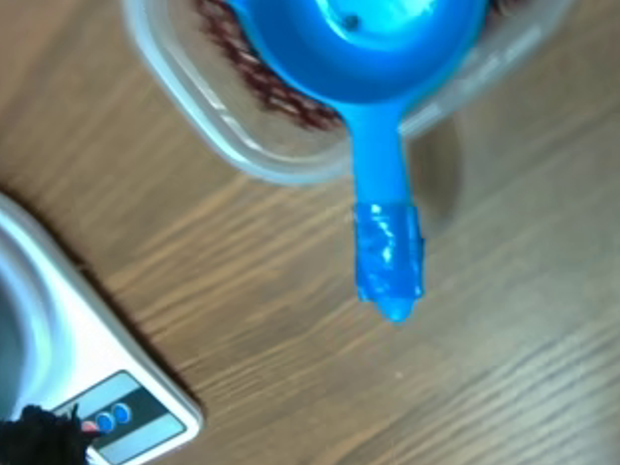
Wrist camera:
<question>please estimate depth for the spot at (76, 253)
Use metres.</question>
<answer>about 0.387 metres</answer>
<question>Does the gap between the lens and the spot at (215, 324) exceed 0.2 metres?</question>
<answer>yes</answer>
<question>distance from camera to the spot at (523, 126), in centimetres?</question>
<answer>about 29.3 centimetres</answer>
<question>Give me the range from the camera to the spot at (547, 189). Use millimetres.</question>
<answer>about 301 millimetres</answer>
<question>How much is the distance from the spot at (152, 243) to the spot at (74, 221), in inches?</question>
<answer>about 1.8 inches</answer>
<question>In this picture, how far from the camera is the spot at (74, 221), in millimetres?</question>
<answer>about 379 millimetres</answer>
